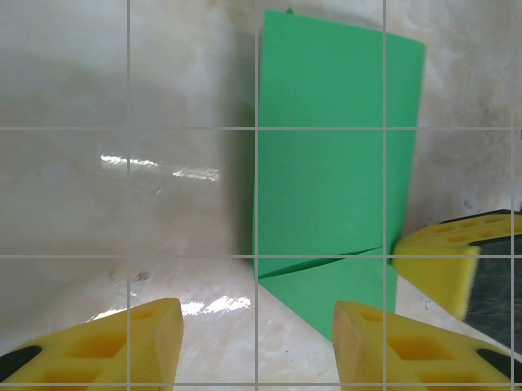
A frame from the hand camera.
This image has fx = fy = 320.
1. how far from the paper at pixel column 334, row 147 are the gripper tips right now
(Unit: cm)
~8.4 centimetres
